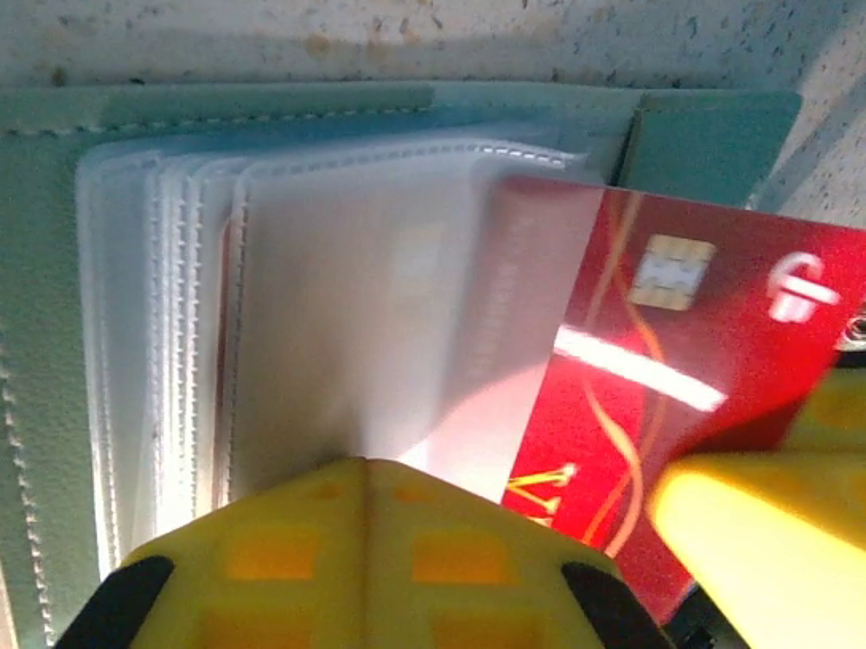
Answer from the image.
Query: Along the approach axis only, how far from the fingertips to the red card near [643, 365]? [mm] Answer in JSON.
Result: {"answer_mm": 10}
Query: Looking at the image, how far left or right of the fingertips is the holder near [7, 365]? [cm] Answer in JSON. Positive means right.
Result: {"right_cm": -3.8}
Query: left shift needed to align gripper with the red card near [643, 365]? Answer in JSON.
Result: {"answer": false}
